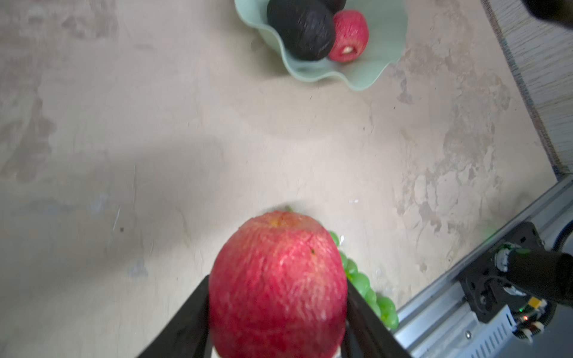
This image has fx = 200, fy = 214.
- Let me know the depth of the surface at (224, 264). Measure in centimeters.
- Depth: 7.4 cm.
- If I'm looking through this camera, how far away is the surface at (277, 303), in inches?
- Roughly 2.5 in from the viewpoint.
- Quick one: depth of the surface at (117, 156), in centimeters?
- Close to 20.3 cm.
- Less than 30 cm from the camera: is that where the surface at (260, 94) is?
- Yep.
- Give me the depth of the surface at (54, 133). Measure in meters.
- Depth: 0.192 m.
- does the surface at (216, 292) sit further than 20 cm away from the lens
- Nope.
